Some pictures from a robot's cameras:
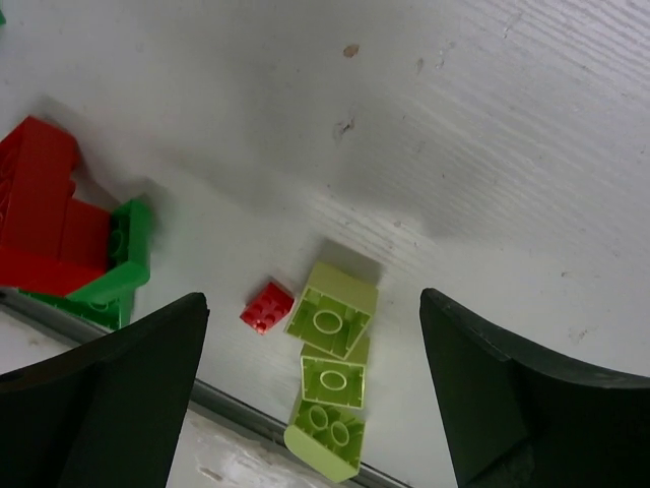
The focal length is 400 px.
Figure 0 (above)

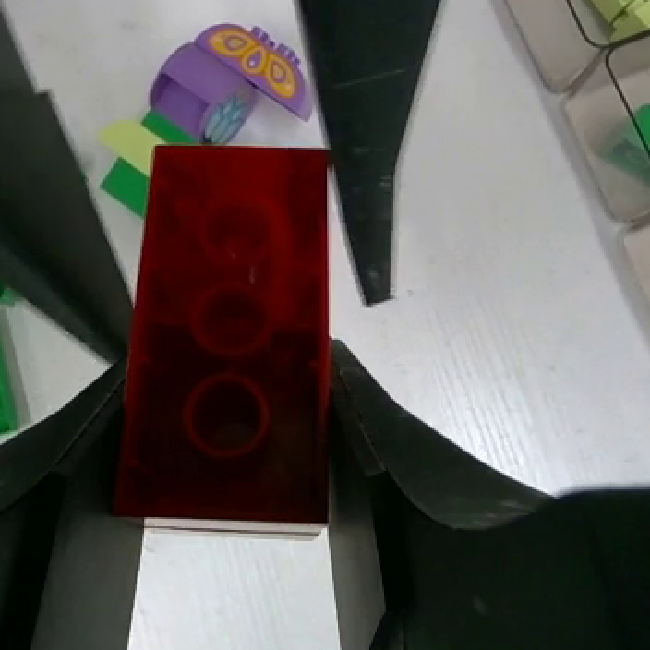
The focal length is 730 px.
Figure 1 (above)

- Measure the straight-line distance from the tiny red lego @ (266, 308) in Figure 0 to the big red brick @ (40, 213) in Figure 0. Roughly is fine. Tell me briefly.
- They're about 10 cm apart.
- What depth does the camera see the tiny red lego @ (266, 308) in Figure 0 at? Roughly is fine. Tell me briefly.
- Close to 20 cm.
